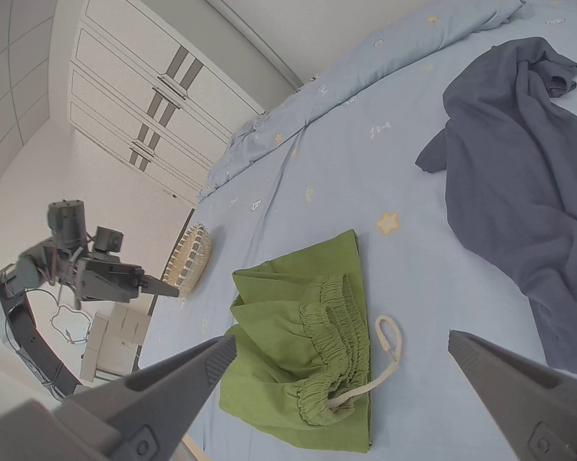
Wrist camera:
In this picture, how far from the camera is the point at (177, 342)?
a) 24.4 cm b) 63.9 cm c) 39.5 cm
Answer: b
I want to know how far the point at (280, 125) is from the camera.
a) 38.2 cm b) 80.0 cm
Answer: b
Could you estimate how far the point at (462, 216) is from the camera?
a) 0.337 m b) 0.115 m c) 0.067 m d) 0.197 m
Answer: d
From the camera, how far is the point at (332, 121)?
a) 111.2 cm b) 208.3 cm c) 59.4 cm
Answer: c
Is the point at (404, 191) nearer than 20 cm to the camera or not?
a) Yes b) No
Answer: b
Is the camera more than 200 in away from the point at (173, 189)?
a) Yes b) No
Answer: b
